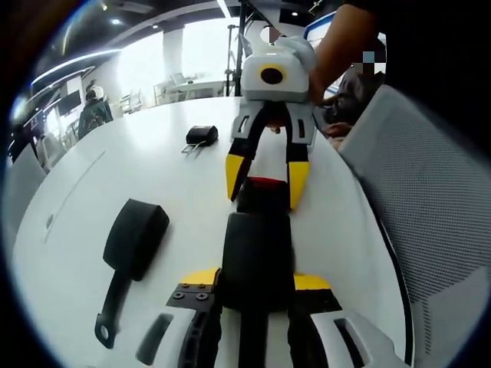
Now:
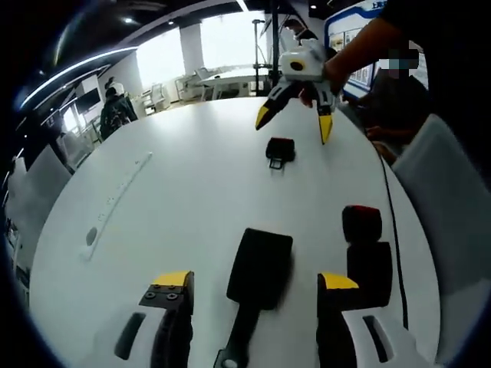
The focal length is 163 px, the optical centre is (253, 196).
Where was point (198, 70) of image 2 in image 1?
[173, 76]
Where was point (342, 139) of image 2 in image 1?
hidden
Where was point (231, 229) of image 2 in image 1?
hidden
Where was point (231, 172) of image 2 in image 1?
[152, 160]
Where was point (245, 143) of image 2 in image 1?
[175, 136]
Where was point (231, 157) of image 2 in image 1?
[158, 149]
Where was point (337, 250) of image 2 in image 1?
[224, 230]
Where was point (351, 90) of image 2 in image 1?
hidden
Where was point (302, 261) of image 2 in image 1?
[179, 238]
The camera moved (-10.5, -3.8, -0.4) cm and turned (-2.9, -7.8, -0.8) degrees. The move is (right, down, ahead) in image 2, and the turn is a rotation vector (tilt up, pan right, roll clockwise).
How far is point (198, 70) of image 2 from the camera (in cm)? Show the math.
In image 1: (173, 76)
Lens distortion: too large to triangulate
Depth by eye ≈ 179.7 cm
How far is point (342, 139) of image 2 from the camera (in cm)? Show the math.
In image 1: hidden, so can't triangulate
Depth by eye ≈ 32.7 cm
